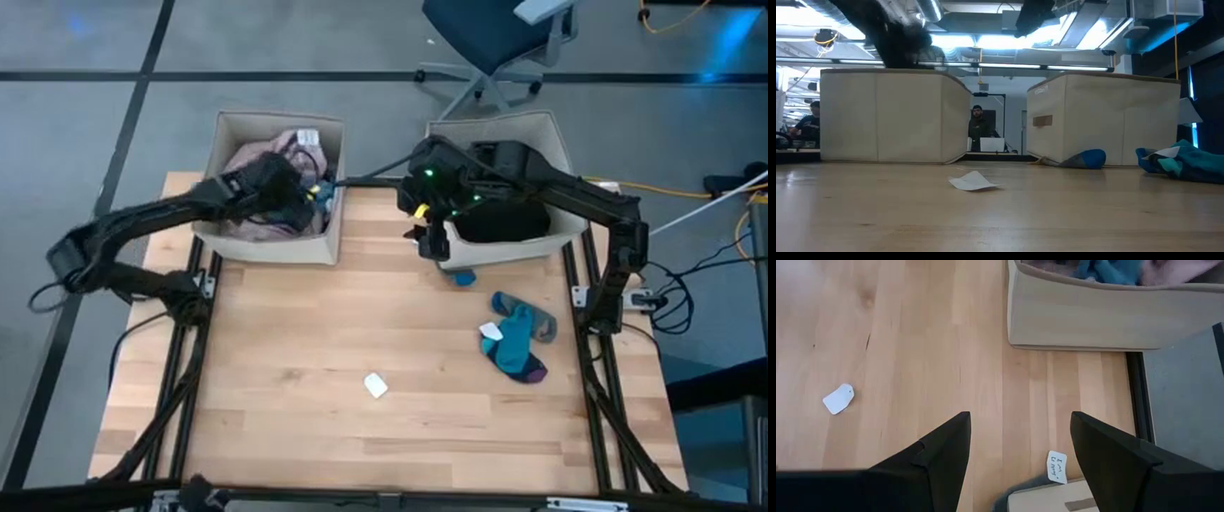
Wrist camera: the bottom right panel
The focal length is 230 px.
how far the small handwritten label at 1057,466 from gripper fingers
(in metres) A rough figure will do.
Approximately 0.31 metres.

